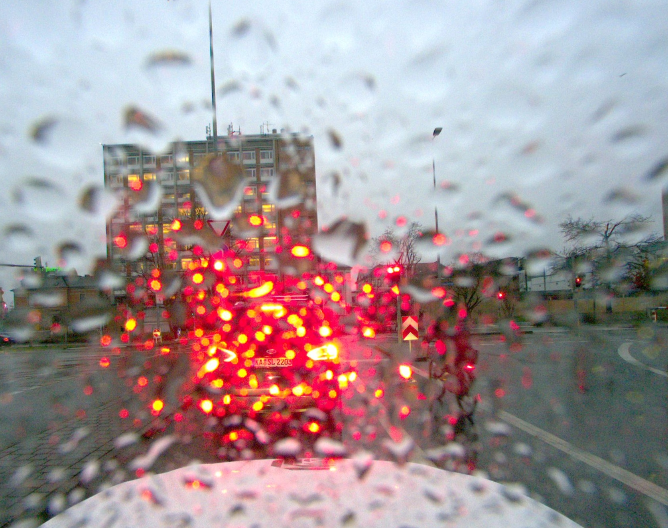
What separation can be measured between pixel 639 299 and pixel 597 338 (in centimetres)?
5367

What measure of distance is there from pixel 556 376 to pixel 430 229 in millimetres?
8002

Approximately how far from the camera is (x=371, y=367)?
40.8 feet

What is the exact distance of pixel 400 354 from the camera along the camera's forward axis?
12.5 metres

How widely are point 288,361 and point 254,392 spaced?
0.57 meters

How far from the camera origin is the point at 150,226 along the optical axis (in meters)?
11.9

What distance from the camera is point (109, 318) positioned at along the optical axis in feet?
203

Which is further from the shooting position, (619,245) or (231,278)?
(619,245)

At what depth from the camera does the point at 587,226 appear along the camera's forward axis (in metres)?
48.5

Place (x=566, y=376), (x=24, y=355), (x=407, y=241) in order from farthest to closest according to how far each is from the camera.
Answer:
(x=24, y=355) > (x=407, y=241) > (x=566, y=376)

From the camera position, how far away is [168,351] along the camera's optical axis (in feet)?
90.0

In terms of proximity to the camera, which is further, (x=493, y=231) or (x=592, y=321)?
(x=592, y=321)

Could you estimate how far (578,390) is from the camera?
7.51 m

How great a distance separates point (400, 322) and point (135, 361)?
2206 centimetres

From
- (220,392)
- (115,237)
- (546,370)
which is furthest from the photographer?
(115,237)

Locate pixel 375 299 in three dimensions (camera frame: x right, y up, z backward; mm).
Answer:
(1311, -1181, -12819)

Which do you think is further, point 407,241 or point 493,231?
point 407,241

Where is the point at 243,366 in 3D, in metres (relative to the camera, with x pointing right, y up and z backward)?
(-1.13, -1.25, -4.59)

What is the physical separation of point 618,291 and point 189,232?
6408 cm

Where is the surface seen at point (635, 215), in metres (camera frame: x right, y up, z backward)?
(33.18, 4.97, -47.57)

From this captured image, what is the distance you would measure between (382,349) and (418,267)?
9.22 ft

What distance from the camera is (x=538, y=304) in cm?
5674

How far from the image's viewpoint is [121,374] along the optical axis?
25558mm
